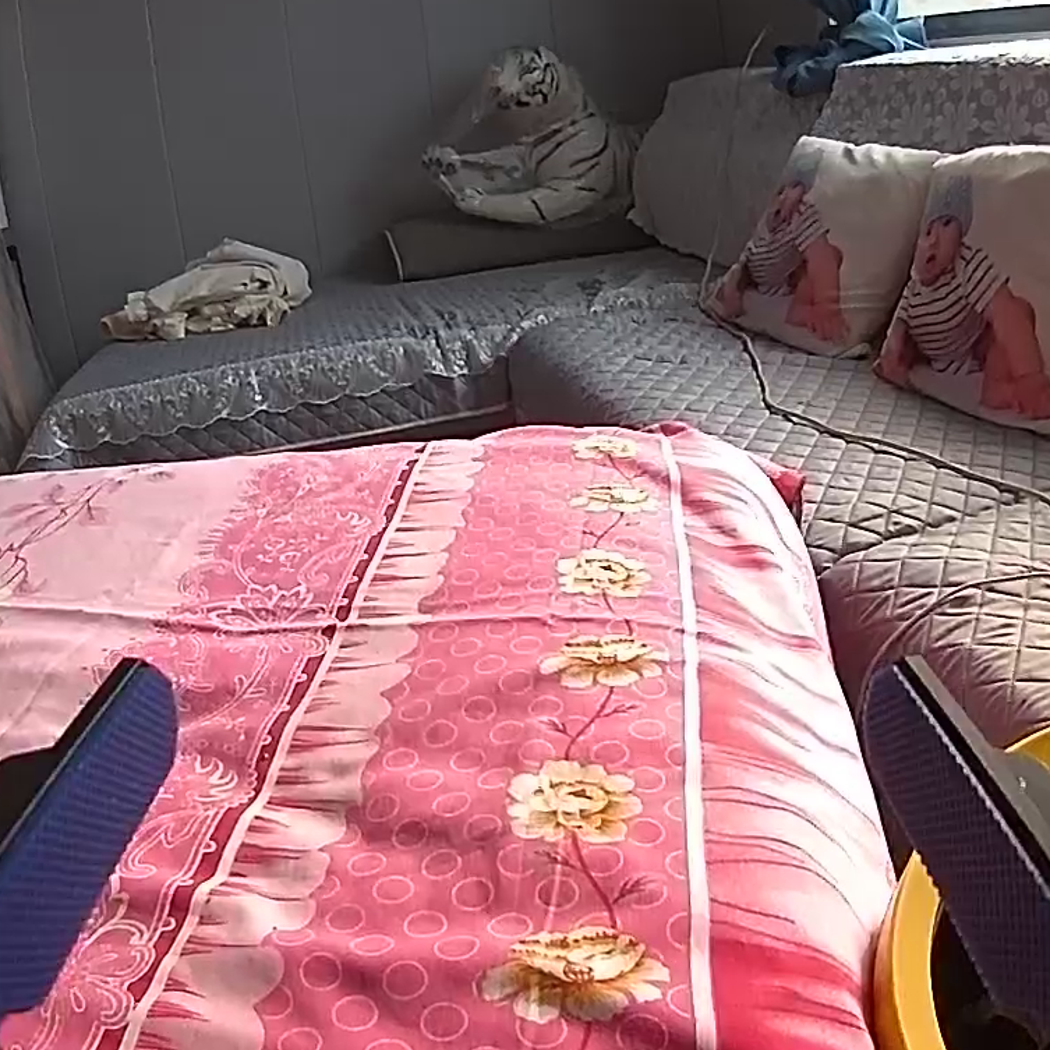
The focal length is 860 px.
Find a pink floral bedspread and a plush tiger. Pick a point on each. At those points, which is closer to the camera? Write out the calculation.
Pink floral bedspread: pixel (459, 996), depth: about 22.1 cm
Plush tiger: pixel (529, 152), depth: about 229.4 cm
Compare the depths: 22.1 < 229.4
Answer: pink floral bedspread
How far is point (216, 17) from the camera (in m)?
2.16
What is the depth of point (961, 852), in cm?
7.7
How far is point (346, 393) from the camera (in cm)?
157.4
